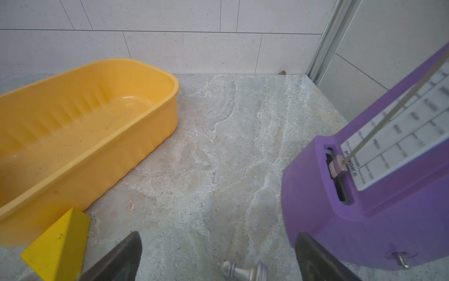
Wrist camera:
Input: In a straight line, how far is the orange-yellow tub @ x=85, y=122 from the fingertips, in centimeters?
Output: Approximately 28.5 centimeters.
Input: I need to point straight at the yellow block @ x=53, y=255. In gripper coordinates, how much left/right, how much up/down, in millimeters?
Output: Shift 133 millimeters left and 40 millimeters down.
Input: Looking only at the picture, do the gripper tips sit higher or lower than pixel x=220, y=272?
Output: In the picture, the gripper tips appear higher than pixel x=220, y=272.
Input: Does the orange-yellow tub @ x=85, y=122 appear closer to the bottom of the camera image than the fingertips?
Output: No.
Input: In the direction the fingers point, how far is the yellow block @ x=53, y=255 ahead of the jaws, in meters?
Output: 0.014 meters more.
